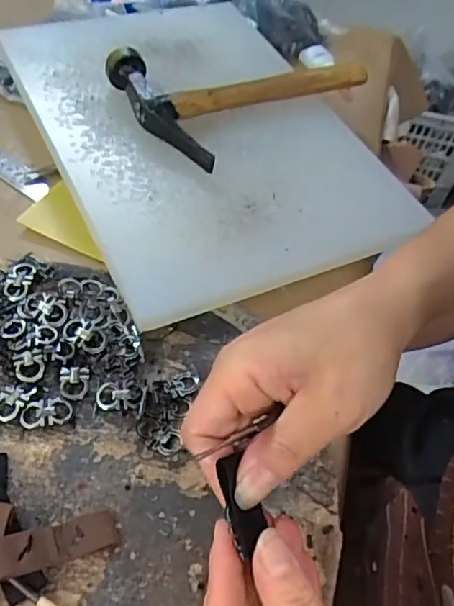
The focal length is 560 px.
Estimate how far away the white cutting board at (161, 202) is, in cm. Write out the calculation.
Endpoints: (0, 32), (431, 218)
Real size ~ 41.7 cm
Size in the image = sqrt((431 - 0)**2 + (218 - 32)**2) = 469 px
Distance = focal length * real size / size in the image = 560 * 41.7 / 469 = 49.8 cm
